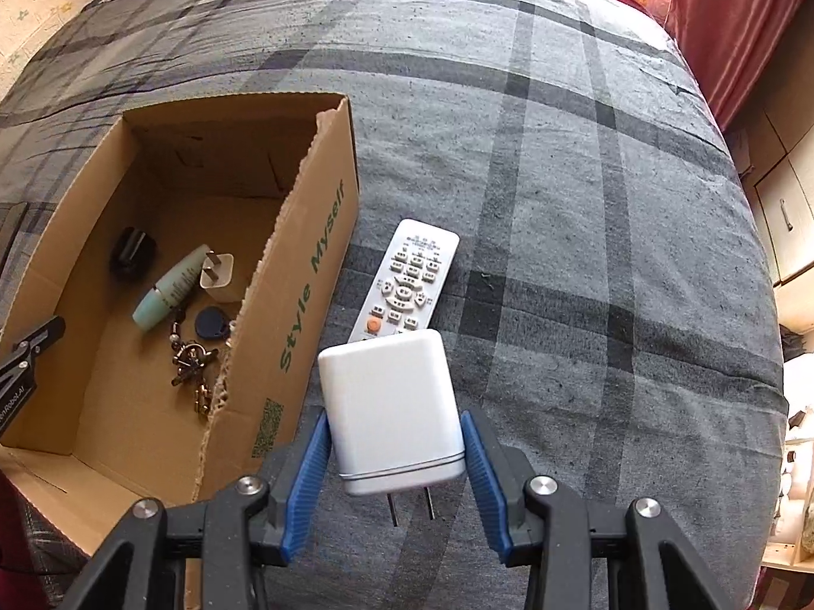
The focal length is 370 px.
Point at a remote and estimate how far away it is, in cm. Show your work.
Position in the image: (411, 273)
Edges: (375, 276), (436, 302)
Size in the image = sqrt((436 - 375)^2 + (302 - 276)^2) = 66 px
Physical size: about 4.6 cm
Depth = focal length * physical size / size in the image = 370 * 4.6 / 66 = 25.8 cm
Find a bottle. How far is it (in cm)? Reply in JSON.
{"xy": [174, 284], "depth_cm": 24.6}
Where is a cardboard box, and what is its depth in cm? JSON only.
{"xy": [254, 177], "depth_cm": 27.8}
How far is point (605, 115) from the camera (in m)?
0.34
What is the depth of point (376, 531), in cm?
20.9
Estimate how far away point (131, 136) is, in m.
0.23
